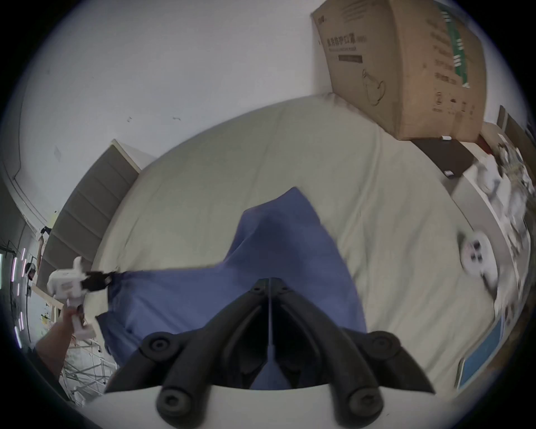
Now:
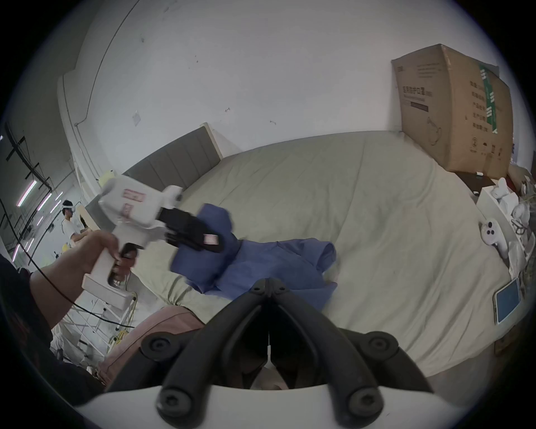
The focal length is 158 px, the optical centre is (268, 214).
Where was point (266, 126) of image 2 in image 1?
[171, 124]
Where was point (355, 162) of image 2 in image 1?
[256, 155]
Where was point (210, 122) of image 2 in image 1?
[117, 138]
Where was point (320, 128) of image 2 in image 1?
[230, 109]
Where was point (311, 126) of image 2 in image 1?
[219, 110]
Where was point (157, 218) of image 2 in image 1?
moved
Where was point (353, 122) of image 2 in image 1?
[269, 93]
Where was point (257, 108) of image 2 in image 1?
[157, 107]
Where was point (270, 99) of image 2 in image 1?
[167, 93]
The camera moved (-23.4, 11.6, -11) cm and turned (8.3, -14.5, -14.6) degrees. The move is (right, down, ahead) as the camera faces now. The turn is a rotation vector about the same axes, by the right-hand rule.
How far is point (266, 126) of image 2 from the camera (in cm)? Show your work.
Same point in image 1: (171, 124)
Lens distortion: too large to triangulate
Depth by eye ~ 110.0 cm
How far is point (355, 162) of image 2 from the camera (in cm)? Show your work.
Same point in image 1: (256, 155)
Lens distortion: too large to triangulate
Depth by eye ~ 54.9 cm
